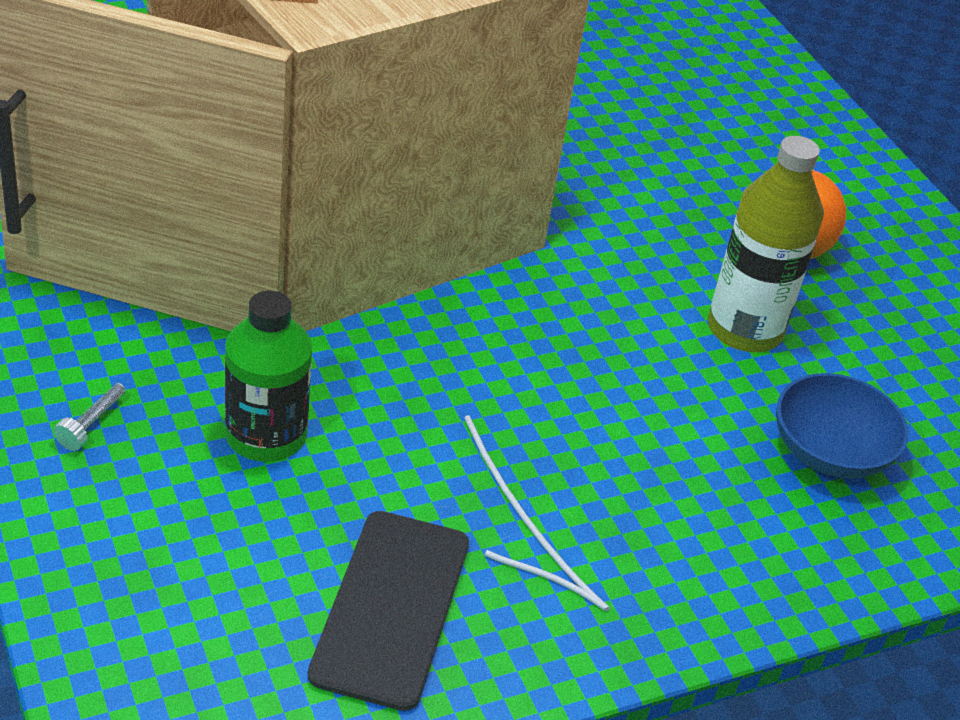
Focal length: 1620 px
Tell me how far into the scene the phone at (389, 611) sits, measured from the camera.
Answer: about 1.1 metres
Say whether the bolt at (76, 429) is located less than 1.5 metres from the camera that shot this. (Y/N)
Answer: Y
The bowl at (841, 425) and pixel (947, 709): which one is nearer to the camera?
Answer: the bowl at (841, 425)
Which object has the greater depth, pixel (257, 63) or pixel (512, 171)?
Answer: pixel (512, 171)
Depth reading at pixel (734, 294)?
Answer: about 1.3 metres
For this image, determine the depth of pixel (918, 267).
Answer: about 1.5 metres
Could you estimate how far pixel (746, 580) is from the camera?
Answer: about 1.2 metres
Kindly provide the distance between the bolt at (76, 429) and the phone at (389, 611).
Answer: about 0.3 metres
